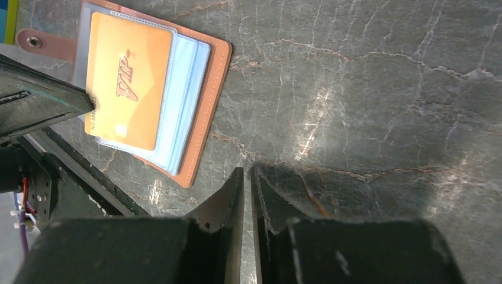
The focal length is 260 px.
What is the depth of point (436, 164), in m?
0.104
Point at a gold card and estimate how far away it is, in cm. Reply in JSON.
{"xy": [129, 47], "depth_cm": 16.9}
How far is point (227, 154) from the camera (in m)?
0.165
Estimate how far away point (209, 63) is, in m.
0.160
